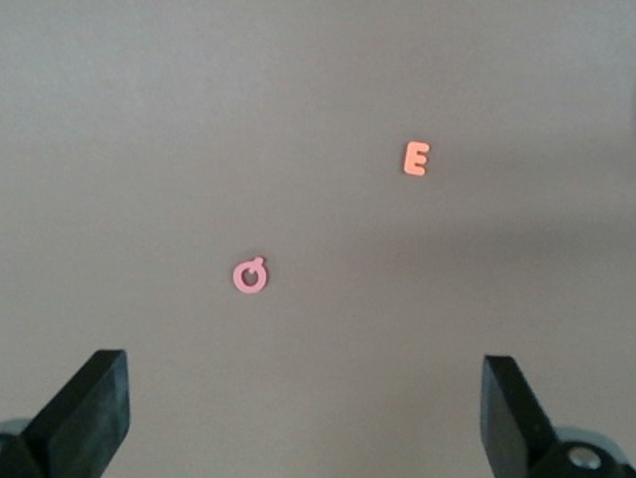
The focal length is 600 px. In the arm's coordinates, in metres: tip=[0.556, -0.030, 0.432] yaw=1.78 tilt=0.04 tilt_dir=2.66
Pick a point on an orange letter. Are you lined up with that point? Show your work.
Orange letter: at (417, 150)
Where the gripper would land: (323, 193)
Offset right in the picture ≈ 0.093 m
Offset up in the picture ≈ 0.042 m
Picture right, in the arm's axes = (cos(yaw), sin(yaw)) = (cos(1.78), sin(1.78)) = (-0.208, 0.978)
Picture up, in the arm's axes = (-sin(yaw), cos(yaw)) = (-0.978, -0.208)
Move = offset right × picture right + offset up × picture up = 0.093 × (-0.208, 0.978) + 0.042 × (-0.978, -0.208) = (-0.060, 0.082) m
Goal = tip + move = (0.556, -0.030) + (-0.060, 0.082) = (0.496, 0.052) m
Distance to move = √((-0.060)² + 0.082²) = 0.102 m
Lined up (within 0.02 m)? 0.102 ≥ 0.02, so no
